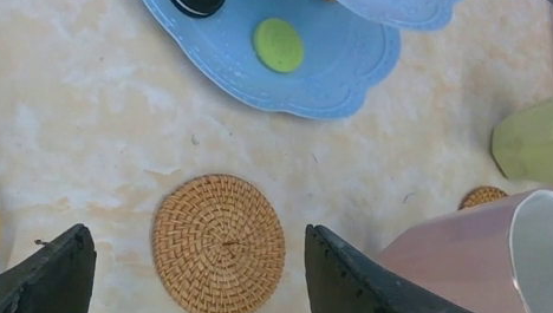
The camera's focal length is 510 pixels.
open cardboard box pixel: not found
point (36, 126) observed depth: 0.288 m
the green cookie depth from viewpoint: 0.403 m
